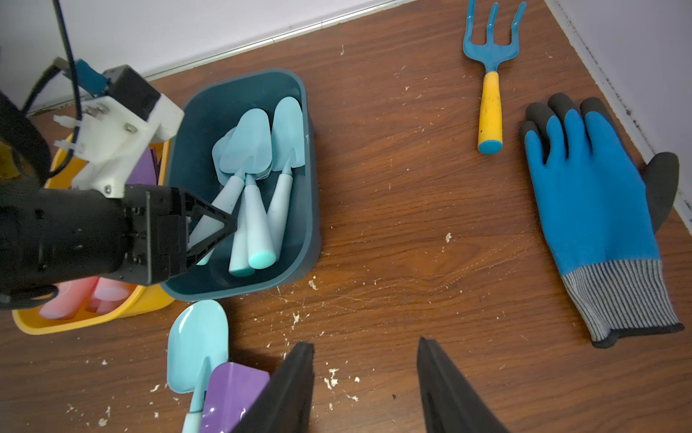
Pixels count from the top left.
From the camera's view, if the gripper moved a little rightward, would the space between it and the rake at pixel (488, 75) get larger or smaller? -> Smaller
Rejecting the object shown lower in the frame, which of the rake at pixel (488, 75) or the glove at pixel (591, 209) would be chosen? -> The rake
